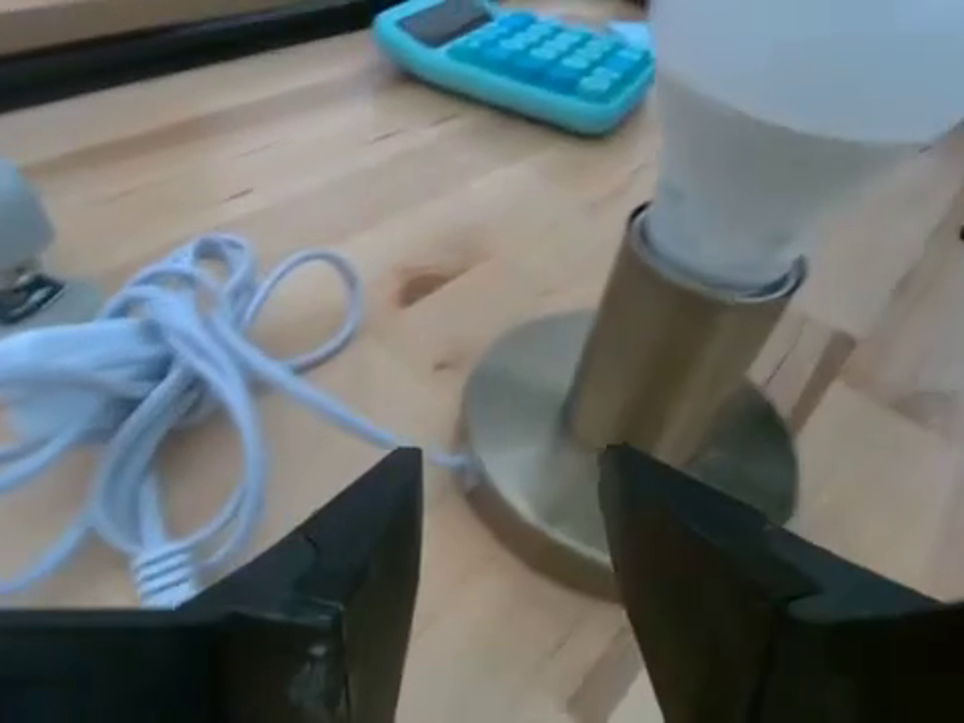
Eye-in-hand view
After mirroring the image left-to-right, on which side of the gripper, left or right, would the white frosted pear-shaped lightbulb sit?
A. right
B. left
B. left
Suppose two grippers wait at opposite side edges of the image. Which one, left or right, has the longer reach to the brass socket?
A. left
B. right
A. left
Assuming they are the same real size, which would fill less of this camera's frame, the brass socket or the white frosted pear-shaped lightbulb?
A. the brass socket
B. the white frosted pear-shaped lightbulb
A. the brass socket
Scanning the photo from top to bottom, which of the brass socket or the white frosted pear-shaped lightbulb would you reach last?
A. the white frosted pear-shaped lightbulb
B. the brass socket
B. the brass socket
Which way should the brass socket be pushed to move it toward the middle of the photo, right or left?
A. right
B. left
B. left
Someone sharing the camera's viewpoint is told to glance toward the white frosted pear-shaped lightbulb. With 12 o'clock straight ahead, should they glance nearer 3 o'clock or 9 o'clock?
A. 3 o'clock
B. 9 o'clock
A. 3 o'clock
